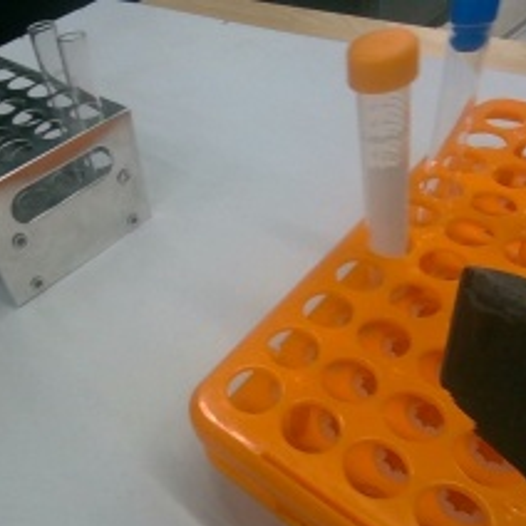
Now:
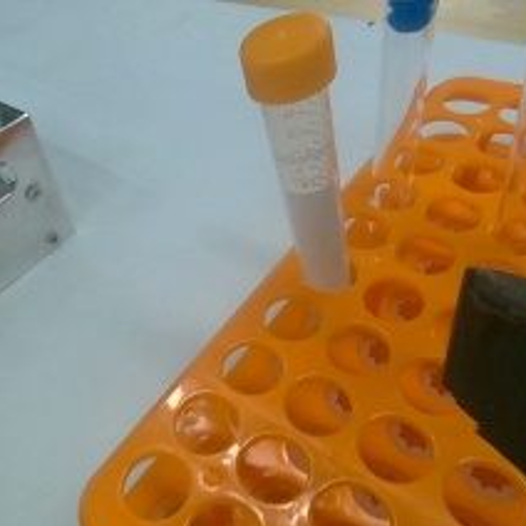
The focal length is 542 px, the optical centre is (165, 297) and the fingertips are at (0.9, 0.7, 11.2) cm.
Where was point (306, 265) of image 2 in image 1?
[375, 232]
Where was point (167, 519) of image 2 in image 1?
[263, 413]
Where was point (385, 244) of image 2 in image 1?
[434, 224]
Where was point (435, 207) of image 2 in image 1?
[478, 197]
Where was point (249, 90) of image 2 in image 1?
[349, 81]
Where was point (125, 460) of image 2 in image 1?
[227, 371]
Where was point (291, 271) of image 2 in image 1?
[359, 240]
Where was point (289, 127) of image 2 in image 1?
[374, 115]
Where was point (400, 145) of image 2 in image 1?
[449, 149]
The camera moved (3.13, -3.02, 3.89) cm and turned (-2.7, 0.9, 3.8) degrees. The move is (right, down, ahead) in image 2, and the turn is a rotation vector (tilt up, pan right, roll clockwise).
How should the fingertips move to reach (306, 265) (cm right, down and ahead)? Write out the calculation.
In image 1: (375, 232)
Lens distortion: small
With the camera's turn undone = (375, 232) rotated by (2.7, -0.9, -3.8) degrees = (361, 193)
Parallax in y = 193 - 265 = -72 px
Pixels from centre = 193 - 297 = -104 px
Depth = (focal length * move down - pixels from centre * move ahead) / parallax = (542 * (-3.02) - (-104) * 3.89) / (-72) = (-1636.84 - (-404.56)) / (-72) = -1232.28 / (-72) = 17.1 cm
Right of the camera = (x - centre x) * depth / focal length = (306 - 165) * 17.1 / 542 = 4.4 cm
Down from the camera = (y - centre y) * depth / focal length = (265 - 297) * 17.1 / 542 = -1.0 cm
Offset = (right, down, depth) - fingertips = (4.4, -1.0, 17.1) - (0.9, 0.7, 11.2) = (3.5, -1.7, 5.9) cm
Would the fingertips close on that exact spot? no
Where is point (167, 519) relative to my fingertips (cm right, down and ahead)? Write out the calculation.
In image 1: (263, 413)
Lens distortion: small
With the camera's turn undone = (263, 413) rotated by (2.7, -0.9, -3.8) degrees = (260, 380)
Parallax in y = 380 - 519 = -139 px
Pixels from centre = 380 - 297 = 83 px
Depth = (focal length * move down - pixels from centre * move ahead) / parallax = (542 * (-3.02) - 83 * 3.89) / (-139) = (-1636.84 - 322.87) / (-139) = -1959.71 / (-139) = 14.1 cm
Right of the camera = (x - centre x) * depth / focal length = (167 - 165) * 14.1 / 542 = 0.1 cm
Down from the camera = (y - centre y) * depth / focal length = (519 - 297) * 14.1 / 542 = 5.8 cm
Offset = (right, down, depth) - fingertips = (0.1, 5.8, 14.1) - (0.9, 0.7, 11.2) = (-0.8, 5.1, 2.9) cm
Would the fingertips close on that exact spot? no
